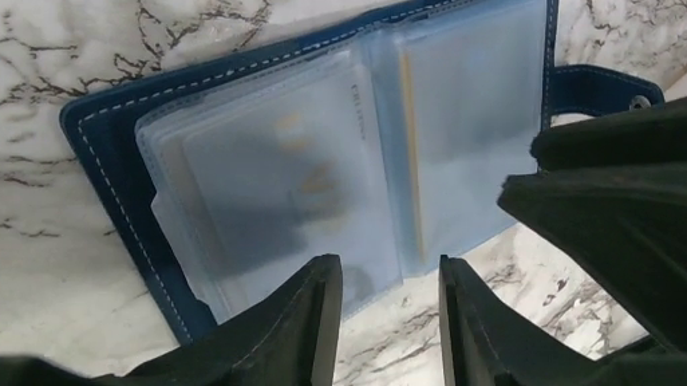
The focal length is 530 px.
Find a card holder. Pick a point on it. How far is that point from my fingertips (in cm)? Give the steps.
Where the fingertips would meet: pixel (389, 269), depth ≈ 14.9 cm
Card holder: pixel (362, 138), depth ≈ 15.5 cm
Forward = object depth - fingertip depth = 15.5 - 14.9 = 0.6 cm
Right of the fingertips ≈ -0.8 cm
Down from the fingertips ≈ -3.8 cm
Total distance = √(forward² + right² + down²) = √(0.6² + (-0.8)² + (-3.8)²) = 3.9 cm
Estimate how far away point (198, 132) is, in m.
0.125
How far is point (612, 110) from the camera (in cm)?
20.4
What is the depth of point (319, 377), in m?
0.118
